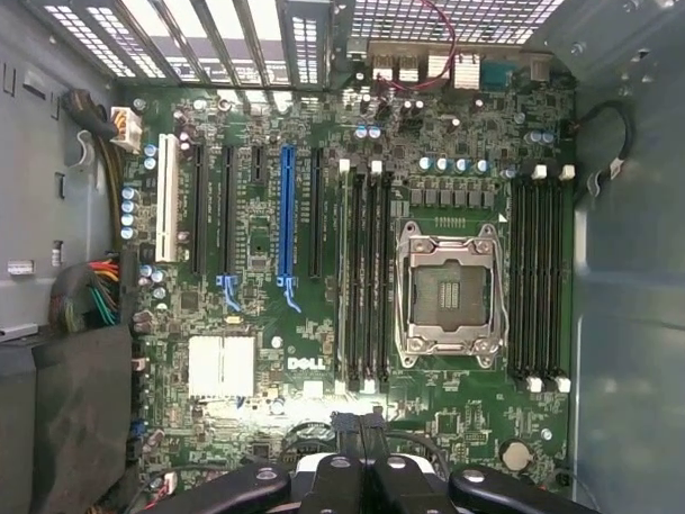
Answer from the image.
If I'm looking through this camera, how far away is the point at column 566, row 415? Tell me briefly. It's about 323 millimeters away.
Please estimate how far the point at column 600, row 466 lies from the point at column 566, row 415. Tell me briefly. ~40 millimeters
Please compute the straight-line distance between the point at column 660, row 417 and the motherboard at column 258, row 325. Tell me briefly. About 247 millimeters apart.
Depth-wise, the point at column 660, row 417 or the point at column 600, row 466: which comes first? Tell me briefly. The point at column 660, row 417, it seems.
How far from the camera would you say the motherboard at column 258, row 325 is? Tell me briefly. About 312 millimeters.
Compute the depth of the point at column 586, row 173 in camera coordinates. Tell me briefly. Around 314 millimeters.
